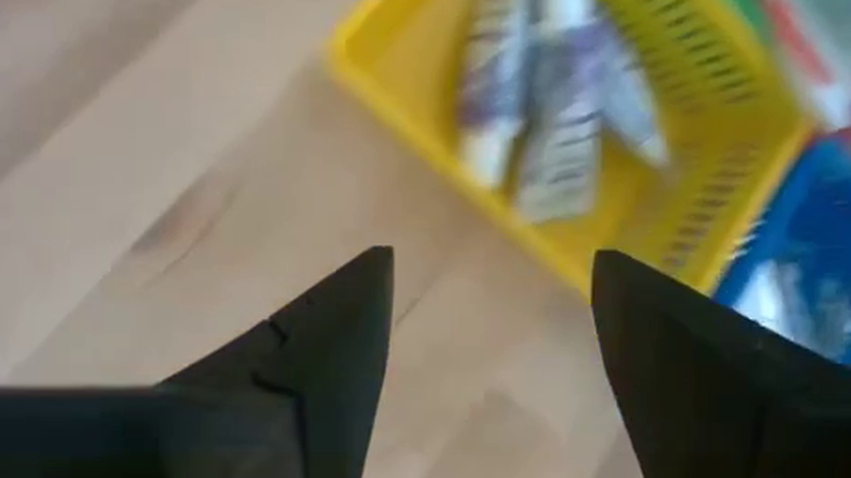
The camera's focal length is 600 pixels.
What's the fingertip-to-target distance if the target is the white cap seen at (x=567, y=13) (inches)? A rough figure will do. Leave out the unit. 5
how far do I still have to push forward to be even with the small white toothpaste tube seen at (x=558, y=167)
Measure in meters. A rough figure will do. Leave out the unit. 0.12
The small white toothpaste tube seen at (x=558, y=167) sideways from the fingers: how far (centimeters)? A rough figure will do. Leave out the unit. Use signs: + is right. 3
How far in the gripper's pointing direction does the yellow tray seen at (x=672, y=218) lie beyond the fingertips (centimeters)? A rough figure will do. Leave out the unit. 12
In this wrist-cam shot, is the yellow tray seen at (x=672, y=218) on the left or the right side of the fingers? right
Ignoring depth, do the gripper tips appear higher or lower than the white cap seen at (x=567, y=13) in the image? lower
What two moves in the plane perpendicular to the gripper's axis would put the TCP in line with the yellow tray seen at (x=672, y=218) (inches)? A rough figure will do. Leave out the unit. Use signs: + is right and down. 3, 2
